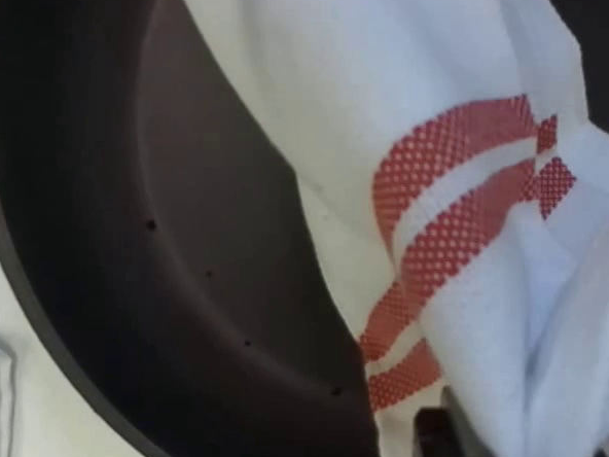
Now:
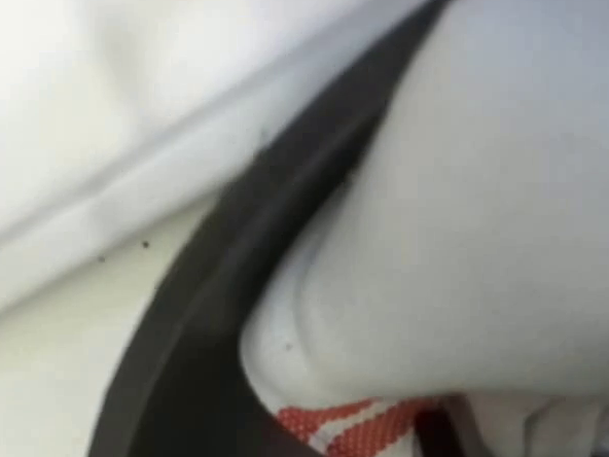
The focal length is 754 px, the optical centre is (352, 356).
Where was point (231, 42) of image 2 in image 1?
out of view
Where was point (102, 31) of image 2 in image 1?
out of view
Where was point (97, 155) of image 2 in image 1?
out of view
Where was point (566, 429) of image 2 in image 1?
moved
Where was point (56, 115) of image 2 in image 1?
out of view
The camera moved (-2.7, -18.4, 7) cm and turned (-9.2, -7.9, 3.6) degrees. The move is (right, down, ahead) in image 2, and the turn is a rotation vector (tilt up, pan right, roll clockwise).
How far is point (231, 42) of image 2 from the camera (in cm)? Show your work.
Match in image 1: out of view, so can't triangulate
Estimated depth ≈ 14.2 cm
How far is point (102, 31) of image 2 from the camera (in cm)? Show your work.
Match in image 1: out of view, so can't triangulate
Estimated depth ≈ 14.2 cm
